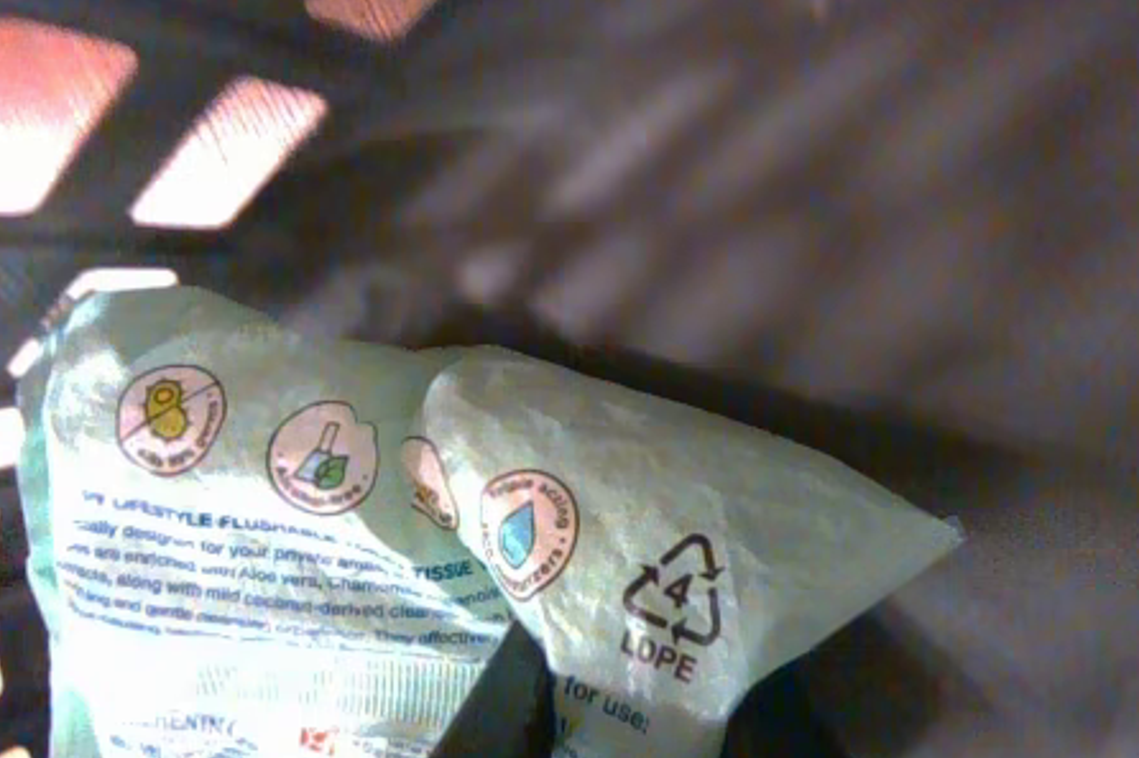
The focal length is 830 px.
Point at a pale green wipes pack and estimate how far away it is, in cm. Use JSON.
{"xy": [688, 544], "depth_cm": 7.7}
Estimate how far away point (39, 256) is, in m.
0.095
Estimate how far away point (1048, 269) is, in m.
0.085
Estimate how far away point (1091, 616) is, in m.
0.089
